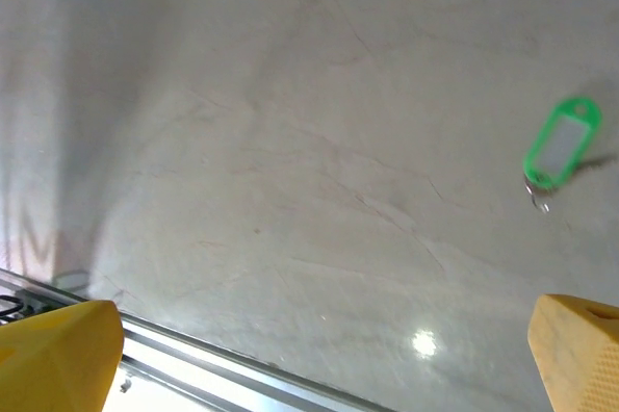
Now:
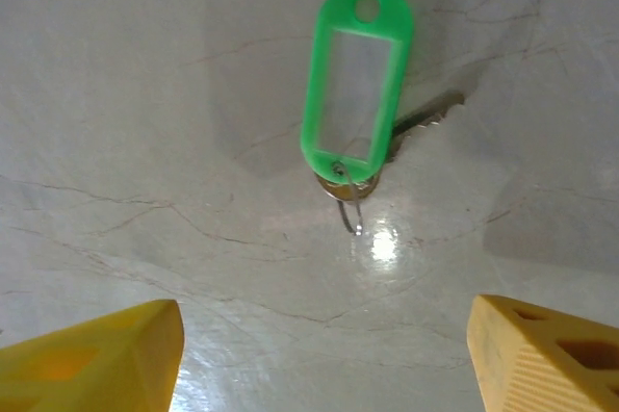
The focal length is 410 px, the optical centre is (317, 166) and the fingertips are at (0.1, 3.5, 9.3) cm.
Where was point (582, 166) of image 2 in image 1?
out of view
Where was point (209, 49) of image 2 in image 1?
[491, 108]
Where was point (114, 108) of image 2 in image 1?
[421, 121]
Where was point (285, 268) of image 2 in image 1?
[483, 227]
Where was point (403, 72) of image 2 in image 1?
[588, 141]
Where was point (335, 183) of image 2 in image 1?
[535, 185]
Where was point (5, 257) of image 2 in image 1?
[295, 185]
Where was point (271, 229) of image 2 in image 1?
[484, 203]
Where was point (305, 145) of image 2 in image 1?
[526, 162]
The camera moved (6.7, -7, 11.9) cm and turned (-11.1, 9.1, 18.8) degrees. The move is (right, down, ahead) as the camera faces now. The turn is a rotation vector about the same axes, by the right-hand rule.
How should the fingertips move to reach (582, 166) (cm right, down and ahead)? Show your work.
Same point in image 1: out of view, so can't triangulate
Estimated depth ≈ 9.1 cm
Right of the camera = (x − centre x) × depth ÷ focal length = (582 − 317) × 9.1 ÷ 410 = 5.9 cm
Down from the camera = (y − centre y) × depth ÷ focal length = (166 − 166) × 9.1 ÷ 410 = 0.0 cm
From the fingertips = (right, down, depth) − fingertips = (5.9, 0.0, 9.1) − (0.1, 3.5, 9.3) = (5.8, -3.5, -0.2) cm
Between the fingers? no
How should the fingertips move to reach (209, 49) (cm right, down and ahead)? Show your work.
Same point in image 1: (491, 108)
Lens distortion: small
Corrected for the turn = (491, 108) rotated by (11.1, -9.1, -18.8) degrees = (386, -14)
Disparity in x = 386 − 209 = 177 px
Pixels from centre = 386 − 317 = 69 px
Depth = (focal length × move right − pixels from centre × move ahead) ÷ disparity = (410 × 6.7 − 69 × 11.9) ÷ 177 = (2747 − 821.1) ÷ 177 = 1925.9 ÷ 177 = 10.9 cm
Right of the camera = (x − centre x) × depth ÷ focal length = (209 − 317) × 10.9 ÷ 410 = -2.9 cm
Down from the camera = (y − centre y) × depth ÷ focal length = (49 − 166) × 10.9 ÷ 410 = -3.1 cm
From the fingertips = (right, down, depth) − fingertips = (-2.9, -3.1, 10.9) − (0.1, 3.5, 9.3) = (-3.0, -6.6, 1.6) cm
Between the fingers? no
